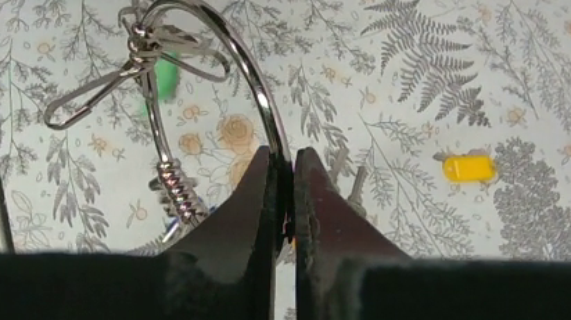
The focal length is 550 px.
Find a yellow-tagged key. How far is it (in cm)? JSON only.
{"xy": [460, 166], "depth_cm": 46.9}
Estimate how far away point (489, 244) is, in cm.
45.3
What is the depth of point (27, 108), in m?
0.422
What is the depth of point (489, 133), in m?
0.493
